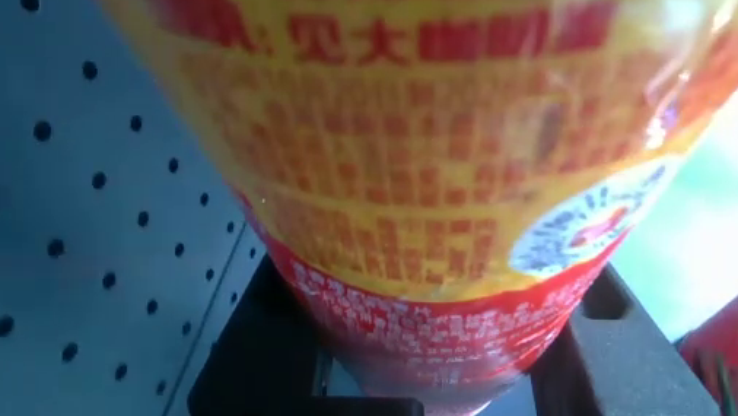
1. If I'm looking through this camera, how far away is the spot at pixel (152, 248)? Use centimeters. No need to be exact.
~18 cm
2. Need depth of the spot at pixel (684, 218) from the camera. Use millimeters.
~266 mm
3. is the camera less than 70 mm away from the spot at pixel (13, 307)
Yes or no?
no
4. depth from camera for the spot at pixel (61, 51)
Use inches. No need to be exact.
~5 in
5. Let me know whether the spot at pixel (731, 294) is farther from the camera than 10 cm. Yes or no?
yes
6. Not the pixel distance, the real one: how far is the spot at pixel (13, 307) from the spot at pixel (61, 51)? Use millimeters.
~74 mm
